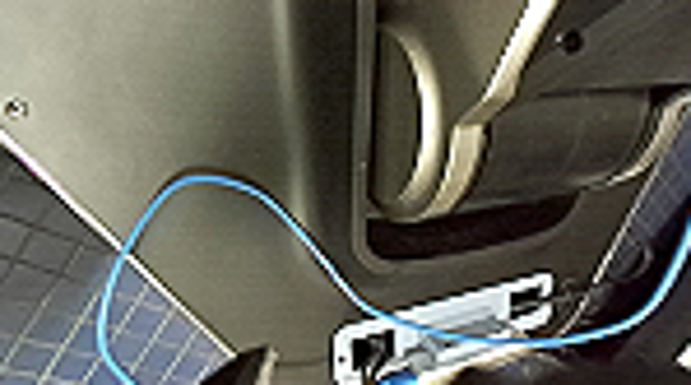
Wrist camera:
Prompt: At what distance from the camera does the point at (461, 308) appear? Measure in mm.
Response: 354 mm

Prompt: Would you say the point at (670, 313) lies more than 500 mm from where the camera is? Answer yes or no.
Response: yes

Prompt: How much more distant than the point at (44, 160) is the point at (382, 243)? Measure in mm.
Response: 93 mm

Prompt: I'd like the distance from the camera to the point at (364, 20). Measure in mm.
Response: 224 mm

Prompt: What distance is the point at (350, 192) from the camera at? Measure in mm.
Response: 259 mm

